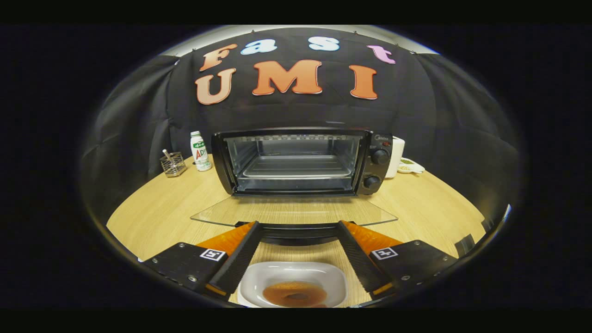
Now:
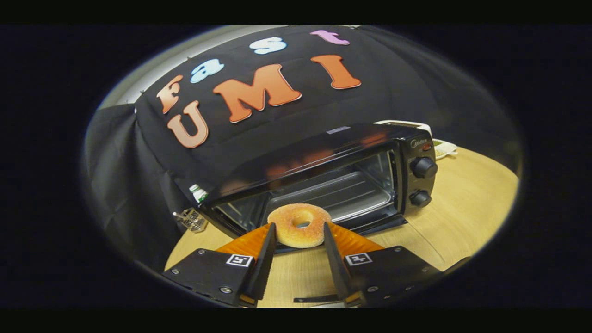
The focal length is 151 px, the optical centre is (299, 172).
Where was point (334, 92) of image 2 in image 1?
[349, 98]
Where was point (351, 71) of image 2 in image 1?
[375, 86]
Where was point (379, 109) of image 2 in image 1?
[379, 124]
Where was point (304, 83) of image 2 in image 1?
[329, 83]
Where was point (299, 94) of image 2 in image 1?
[320, 90]
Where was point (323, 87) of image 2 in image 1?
[343, 91]
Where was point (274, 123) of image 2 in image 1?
[286, 105]
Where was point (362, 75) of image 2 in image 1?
[383, 92]
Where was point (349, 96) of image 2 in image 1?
[360, 105]
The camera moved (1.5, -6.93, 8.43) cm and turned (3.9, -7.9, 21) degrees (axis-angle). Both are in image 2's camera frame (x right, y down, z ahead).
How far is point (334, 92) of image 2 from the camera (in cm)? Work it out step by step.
Match in image 1: (349, 98)
Lens distortion: too large to triangulate
Estimated depth ≈ 59.5 cm
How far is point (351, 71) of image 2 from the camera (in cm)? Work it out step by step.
Match in image 1: (375, 86)
Lens distortion: too large to triangulate
Estimated depth ≈ 53.0 cm
